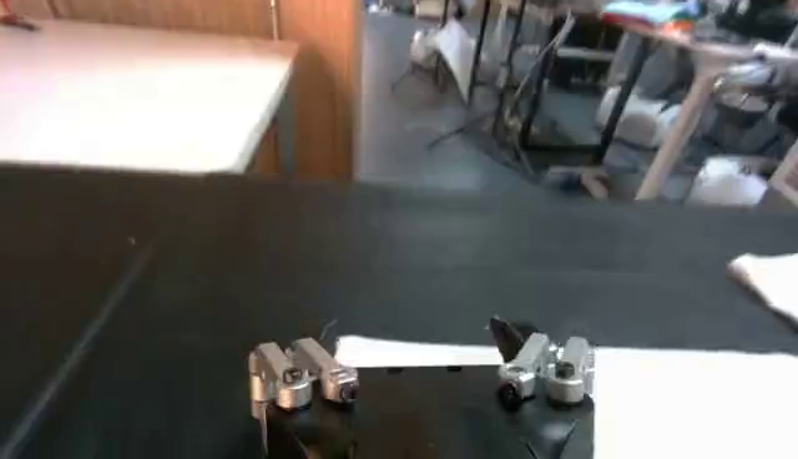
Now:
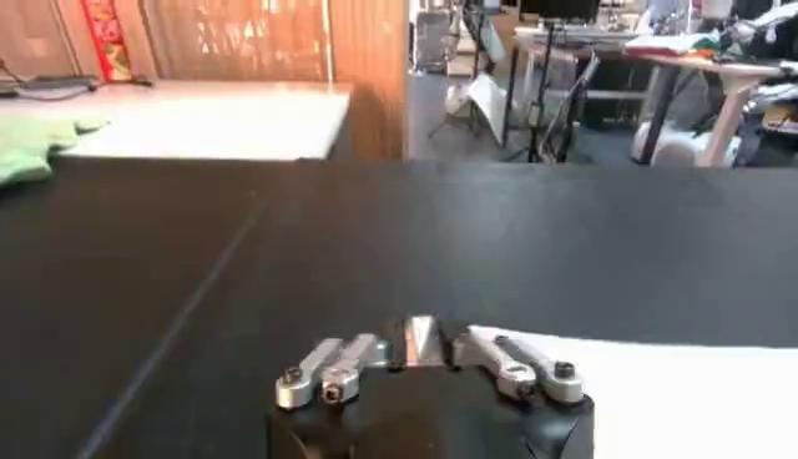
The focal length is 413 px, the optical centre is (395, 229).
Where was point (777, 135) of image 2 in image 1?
[737, 111]
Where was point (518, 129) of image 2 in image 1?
[485, 85]
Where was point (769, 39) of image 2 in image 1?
[741, 7]
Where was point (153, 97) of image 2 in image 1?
[40, 52]
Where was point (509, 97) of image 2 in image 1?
[478, 51]
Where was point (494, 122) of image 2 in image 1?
[460, 78]
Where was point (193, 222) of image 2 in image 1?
[39, 288]
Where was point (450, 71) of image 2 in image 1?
[419, 12]
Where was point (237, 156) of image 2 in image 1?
[130, 160]
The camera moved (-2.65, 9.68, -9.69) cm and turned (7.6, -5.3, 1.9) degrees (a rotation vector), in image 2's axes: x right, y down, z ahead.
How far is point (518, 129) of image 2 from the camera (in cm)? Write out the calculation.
In image 1: (485, 85)
Lens distortion: small
Corrected for the turn = (485, 85) rotated by (-7.6, 5.3, -1.9) degrees = (518, 138)
Parallax in y = 138 - 129 = 9 px, too small to triangulate
Estimated depth ~ 333.5 cm
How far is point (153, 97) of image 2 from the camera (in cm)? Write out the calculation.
In image 1: (40, 52)
Lens distortion: small
Corrected for the turn = (40, 52) rotated by (-7.6, 5.3, -1.9) degrees = (110, 133)
Parallax in x = 110 - 153 = -43 px
Pixels from centre = 110 - 395 = -285 px
Depth = (focal length * move right - pixels from centre * move ahead) / parallax = (413 * (-2.65) - (-285) * (-9.69)) / (-43) = (-1094.45 - 2761.65) / (-43) = -3856.1 / (-43) = 89.7 cm
